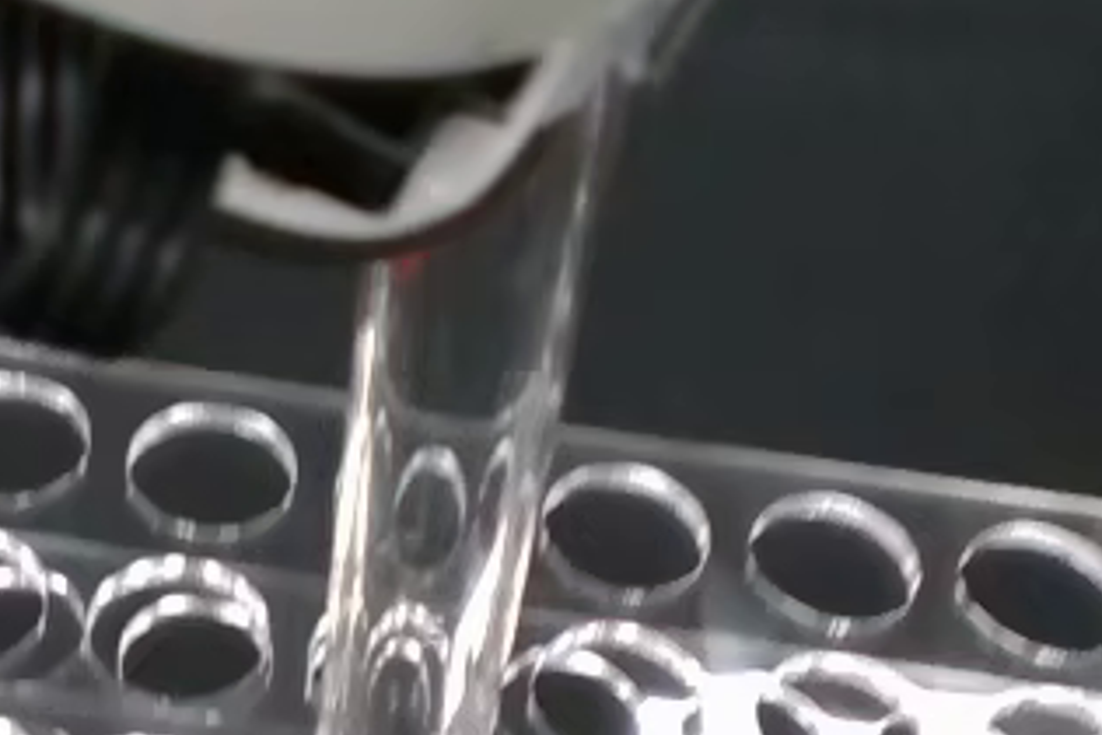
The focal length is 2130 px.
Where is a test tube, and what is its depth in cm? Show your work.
Pixel: (463, 320)
Edge pixels: (338, 496), (534, 535)
Size in the image = sqrt((534 - 338)**2 + (535 - 496)**2) = 200 px
Real size ~ 1.8 cm
Distance from the camera = focal length * real size / size in the image = 2130 * 1.8 / 200 = 19.2 cm
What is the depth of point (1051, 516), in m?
0.252
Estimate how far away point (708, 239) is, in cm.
40.1
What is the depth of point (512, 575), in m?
0.201
